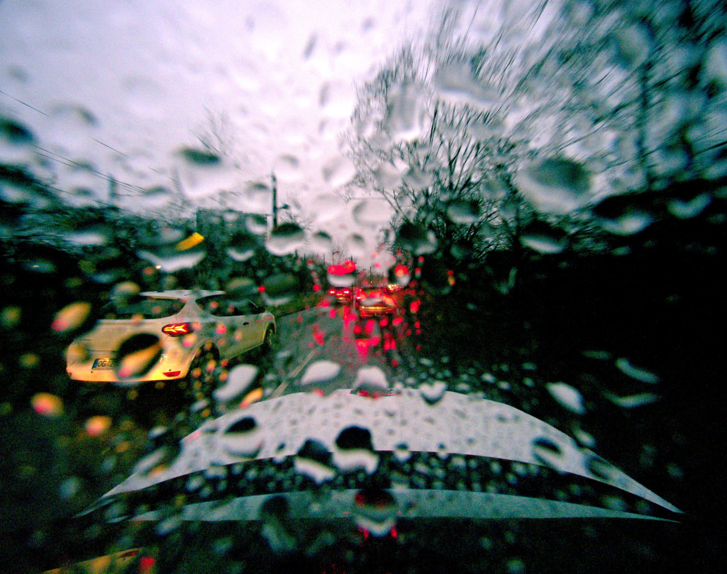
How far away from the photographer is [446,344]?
6.96 meters

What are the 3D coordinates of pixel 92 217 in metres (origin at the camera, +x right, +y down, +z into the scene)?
(-31.36, -7.61, 30.84)

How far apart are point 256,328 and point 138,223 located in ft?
116

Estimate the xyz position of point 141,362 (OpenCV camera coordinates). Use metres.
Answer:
(-2.63, 0.88, 3.15)

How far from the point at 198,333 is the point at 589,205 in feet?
48.5

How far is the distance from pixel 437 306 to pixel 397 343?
373 centimetres

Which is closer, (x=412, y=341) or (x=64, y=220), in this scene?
(x=412, y=341)

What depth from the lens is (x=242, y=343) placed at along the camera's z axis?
491cm

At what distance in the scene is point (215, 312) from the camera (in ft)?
14.1

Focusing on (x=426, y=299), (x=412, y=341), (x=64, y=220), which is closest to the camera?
(x=412, y=341)

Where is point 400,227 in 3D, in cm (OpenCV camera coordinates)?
(193, -348, 1645)

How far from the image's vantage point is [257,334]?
5.86 meters

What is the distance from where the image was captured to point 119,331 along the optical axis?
125 inches

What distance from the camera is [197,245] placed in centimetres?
4709

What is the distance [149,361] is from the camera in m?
3.20

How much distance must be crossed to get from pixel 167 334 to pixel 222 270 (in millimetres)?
8232

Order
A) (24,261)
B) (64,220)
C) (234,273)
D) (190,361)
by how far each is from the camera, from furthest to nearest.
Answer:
(234,273) > (24,261) > (64,220) > (190,361)

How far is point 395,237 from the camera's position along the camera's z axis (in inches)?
1126

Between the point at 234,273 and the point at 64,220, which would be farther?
the point at 234,273

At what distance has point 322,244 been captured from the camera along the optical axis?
103ft

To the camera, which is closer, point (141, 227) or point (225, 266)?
point (225, 266)

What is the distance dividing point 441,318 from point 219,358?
300 inches

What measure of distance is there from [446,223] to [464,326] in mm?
7916
